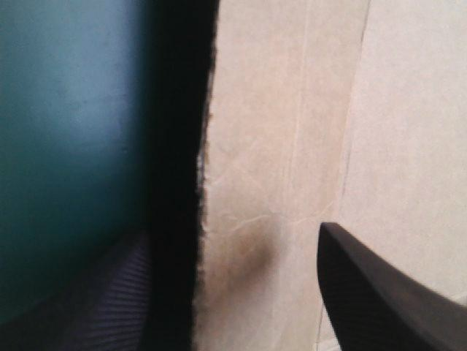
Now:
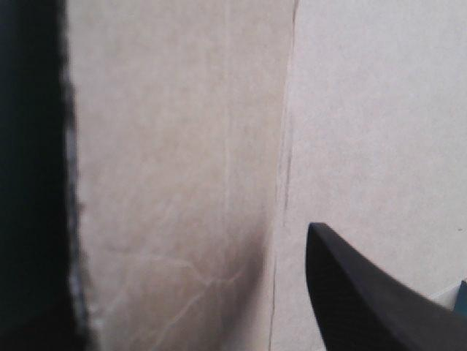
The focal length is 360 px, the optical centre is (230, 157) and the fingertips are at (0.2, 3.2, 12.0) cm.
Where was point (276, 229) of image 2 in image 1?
[335, 211]
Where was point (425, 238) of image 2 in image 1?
[448, 241]
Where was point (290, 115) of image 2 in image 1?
[353, 116]
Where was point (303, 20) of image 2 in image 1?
[368, 40]
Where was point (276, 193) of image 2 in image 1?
[337, 179]
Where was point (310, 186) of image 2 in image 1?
[362, 178]
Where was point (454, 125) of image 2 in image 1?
out of view
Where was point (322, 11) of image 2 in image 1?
[382, 35]
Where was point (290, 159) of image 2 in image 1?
[350, 152]
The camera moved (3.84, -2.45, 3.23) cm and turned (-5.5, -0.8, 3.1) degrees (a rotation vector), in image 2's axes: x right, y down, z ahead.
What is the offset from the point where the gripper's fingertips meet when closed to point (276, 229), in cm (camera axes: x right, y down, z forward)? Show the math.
In image 1: (335, 211)
Lens distortion: small
With the camera's turn undone = (335, 211) rotated by (5.5, 0.8, -3.1) degrees = (341, 170)
Shift in x = 341 - 276 = 65 px
Pixels from centre = 341 - 230 = 111 px
Depth = (focal length × move right - pixels from centre × move ahead) / shift = (360 × 3.84 - 111 × 3.23) / 65 = (1382.4 - 358.53) / 65 = 1023.87 / 65 = 15.8 cm
Right of the camera = (x - centre x) × depth / focal length = (276 - 230) × 15.8 / 360 = 2.0 cm
Down from the camera = (y - centre y) × depth / focal length = (229 - 157) × 15.8 / 360 = 3.2 cm
From the fingertips = (right, down, depth) - fingertips = (2.0, 3.2, 15.8) - (0.2, 3.2, 12.0) = (1.8, 0.0, 3.8) cm
Would closing now pinch that exact spot? no
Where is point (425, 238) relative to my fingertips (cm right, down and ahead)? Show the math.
In image 1: (448, 241)
Lens distortion: small
With the camera's turn undone = (448, 241) rotated by (5.5, 0.8, -3.1) degrees = (455, 194)
Shift in y = 194 - 238 = -44 px
Pixels from centre = 194 - 157 = 37 px
Depth = (focal length × move down - pixels from centre × move ahead) / shift = (360 × (-2.45) - 37 × 3.23) / (-44) = (-882 - 119.51) / (-44) = -1001.51 / (-44) = 22.8 cm
Right of the camera ≈ 12.2 cm
Down from the camera ≈ 5.0 cm
From the fingertips = (right, down, depth) - fingertips = (12.2, 5.0, 22.8) - (0.2, 3.2, 12.0) = (12.0, 1.8, 10.8) cm
Would closing now pinch that exact spot? no
